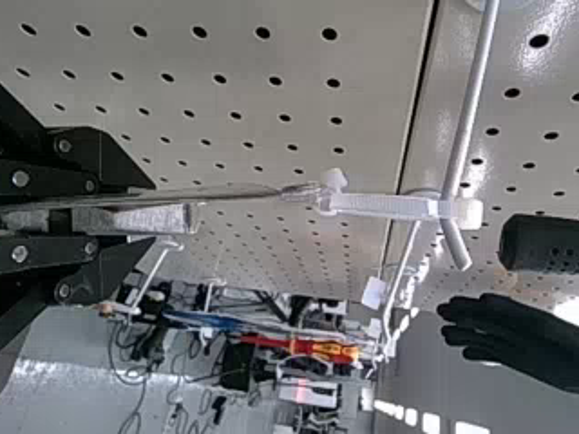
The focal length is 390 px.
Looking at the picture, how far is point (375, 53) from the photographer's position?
167 millimetres

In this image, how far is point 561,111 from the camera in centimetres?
17.4

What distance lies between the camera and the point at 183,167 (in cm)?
29.6

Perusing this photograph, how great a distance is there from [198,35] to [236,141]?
0.082 m

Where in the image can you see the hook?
(471, 109)

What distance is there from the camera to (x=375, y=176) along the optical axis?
0.259m

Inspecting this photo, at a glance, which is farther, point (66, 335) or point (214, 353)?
point (214, 353)

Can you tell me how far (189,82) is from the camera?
0.207 m

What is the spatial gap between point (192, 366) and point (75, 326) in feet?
4.860

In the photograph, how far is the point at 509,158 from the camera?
21.4cm

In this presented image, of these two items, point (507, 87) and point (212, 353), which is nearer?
point (507, 87)

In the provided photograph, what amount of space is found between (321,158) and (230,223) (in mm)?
164

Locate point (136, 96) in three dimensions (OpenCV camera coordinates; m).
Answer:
(-0.086, -0.069, 0.227)

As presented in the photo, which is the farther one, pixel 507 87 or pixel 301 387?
pixel 301 387

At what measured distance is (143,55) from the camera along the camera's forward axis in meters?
0.195

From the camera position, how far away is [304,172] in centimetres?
27.1

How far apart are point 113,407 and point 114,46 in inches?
99.09

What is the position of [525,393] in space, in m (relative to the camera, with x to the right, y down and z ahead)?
(1.928, 1.444, 3.060)
